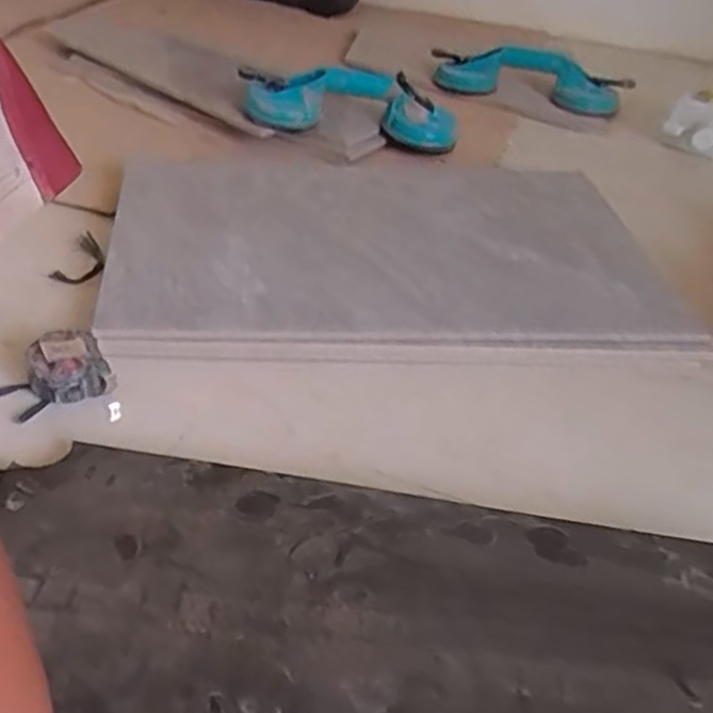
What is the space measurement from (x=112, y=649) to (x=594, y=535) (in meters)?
0.33

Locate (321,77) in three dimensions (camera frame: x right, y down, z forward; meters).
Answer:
(-0.053, -0.394, 1.097)

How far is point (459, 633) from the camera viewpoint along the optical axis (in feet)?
1.50

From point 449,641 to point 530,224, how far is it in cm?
58.1

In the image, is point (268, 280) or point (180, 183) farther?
point (180, 183)

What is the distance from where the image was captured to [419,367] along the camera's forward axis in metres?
0.74

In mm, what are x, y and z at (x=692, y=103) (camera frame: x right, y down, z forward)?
(494, -373, 1209)

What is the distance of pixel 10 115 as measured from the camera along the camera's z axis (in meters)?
0.29

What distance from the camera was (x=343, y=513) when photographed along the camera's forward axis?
53.9 centimetres

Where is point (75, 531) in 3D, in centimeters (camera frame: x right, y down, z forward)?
(-19.9, 12.3, 50.9)

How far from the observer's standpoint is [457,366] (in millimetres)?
756

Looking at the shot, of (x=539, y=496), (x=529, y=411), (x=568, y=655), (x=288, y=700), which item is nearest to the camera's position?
(x=288, y=700)

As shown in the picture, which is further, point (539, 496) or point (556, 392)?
point (556, 392)

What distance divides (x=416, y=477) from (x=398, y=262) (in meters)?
0.29

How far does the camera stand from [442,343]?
747 mm

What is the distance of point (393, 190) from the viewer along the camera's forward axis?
1.00 m

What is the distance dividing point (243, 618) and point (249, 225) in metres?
0.52

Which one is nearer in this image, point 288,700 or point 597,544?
point 288,700

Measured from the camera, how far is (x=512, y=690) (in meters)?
0.43

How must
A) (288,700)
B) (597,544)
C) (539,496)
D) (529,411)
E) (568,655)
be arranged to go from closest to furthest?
(288,700) < (568,655) < (597,544) < (539,496) < (529,411)

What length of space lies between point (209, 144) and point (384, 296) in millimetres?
478

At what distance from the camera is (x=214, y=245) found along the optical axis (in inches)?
31.23

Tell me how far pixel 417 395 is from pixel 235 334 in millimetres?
182
